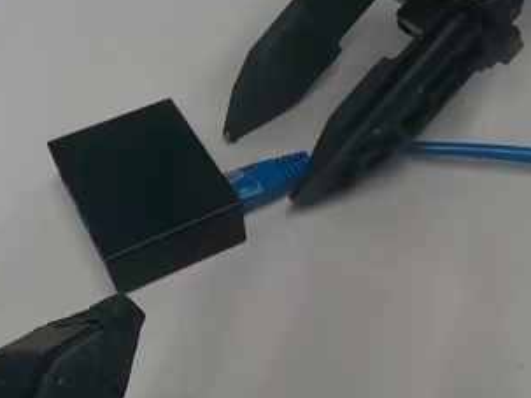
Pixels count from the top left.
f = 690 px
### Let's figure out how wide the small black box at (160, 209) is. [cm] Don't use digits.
Four centimetres.

